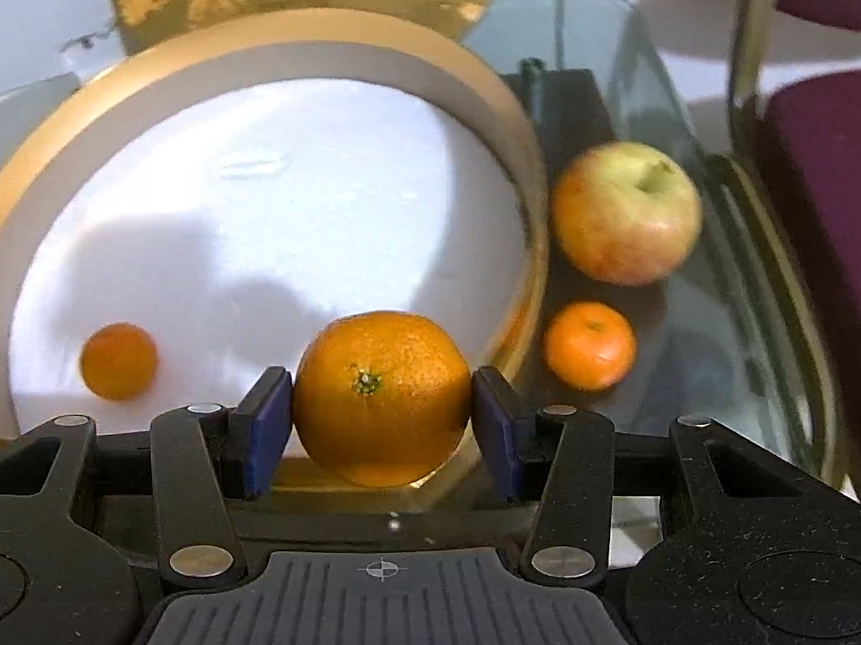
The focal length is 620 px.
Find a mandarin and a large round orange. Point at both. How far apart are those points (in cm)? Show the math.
Mandarin: pixel (590, 346), depth: about 28.8 cm
Large round orange: pixel (381, 397), depth: about 13.2 cm
Gap across the image: about 10.0 cm
Depth gap = 28.8 - 13.2 = 15.6 cm
Distance = sqrt(gap across the image^2 + depth gap^2) = sqrt(10.0^2 + 15.6^2) = 18.5 cm
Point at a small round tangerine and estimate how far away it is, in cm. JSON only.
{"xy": [120, 361], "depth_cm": 30.4}
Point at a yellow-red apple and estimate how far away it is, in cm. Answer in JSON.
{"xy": [626, 213], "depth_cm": 29.2}
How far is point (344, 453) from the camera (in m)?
0.135
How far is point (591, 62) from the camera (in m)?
0.510
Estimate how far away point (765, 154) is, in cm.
41.4
